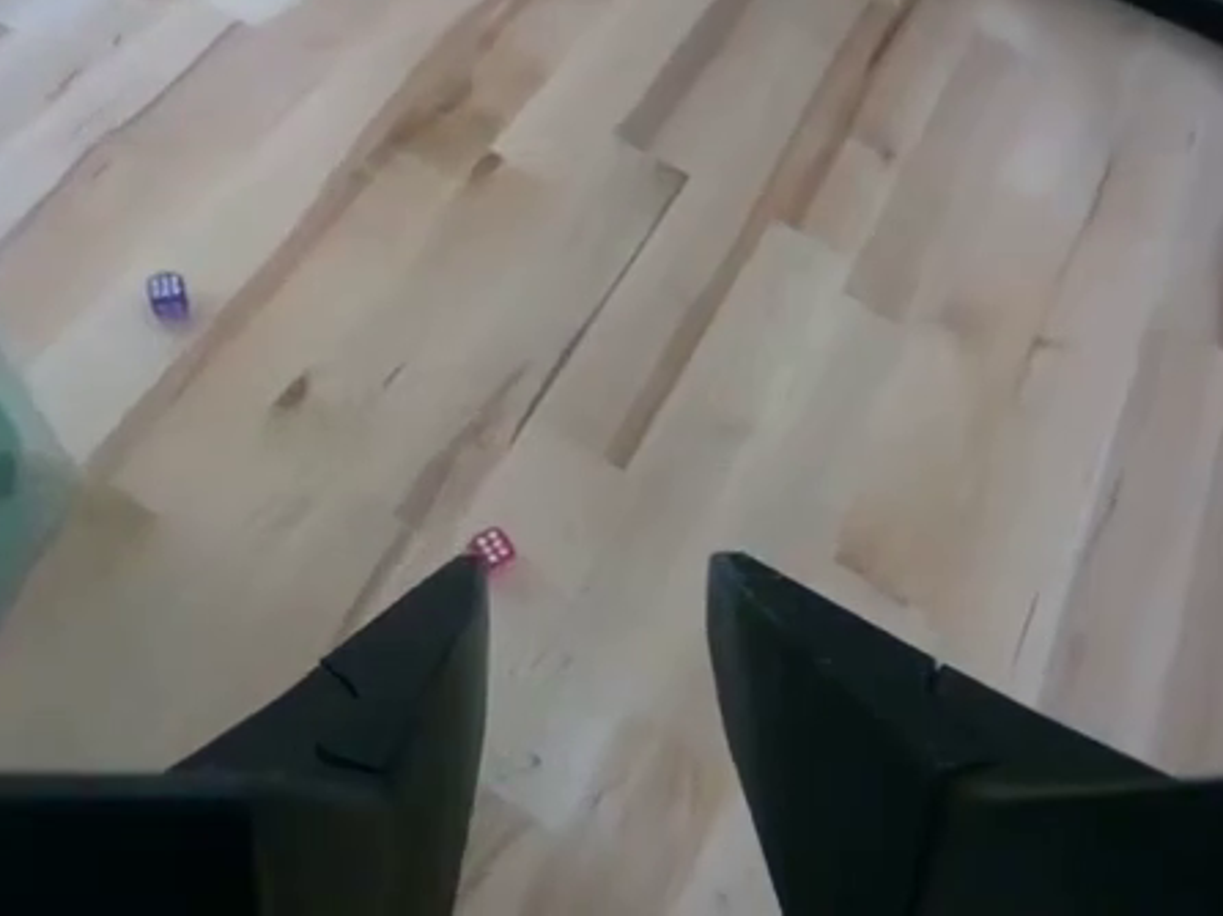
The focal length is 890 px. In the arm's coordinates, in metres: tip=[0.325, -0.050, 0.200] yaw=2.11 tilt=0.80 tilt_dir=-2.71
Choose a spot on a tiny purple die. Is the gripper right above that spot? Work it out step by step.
Tiny purple die: at (165, 292)
Where the gripper would land: (485, 756)
Gap right in the image: about -0.133 m
Gap up in the image: about 0.172 m
Image right, in the arm's axes = (cos(yaw), sin(yaw)) = (cos(2.11), sin(2.11)) = (-0.513, 0.858)
Image up, in the arm's axes = (-sin(yaw), cos(yaw)) = (-0.858, -0.513)
Move = gap right * image right + gap up * image up = -0.133 * (-0.513, 0.858) + 0.172 * (-0.858, -0.513) = (-0.079, -0.202) m
Target = tip + move = (0.325, -0.050) + (-0.079, -0.202) = (0.246, -0.252) m
Distance to move = sqrt((-0.079)^2 + (-0.202)^2) = 0.217 m
Lined up (within 0.02 m)? 0.217 >= 0.02, so no
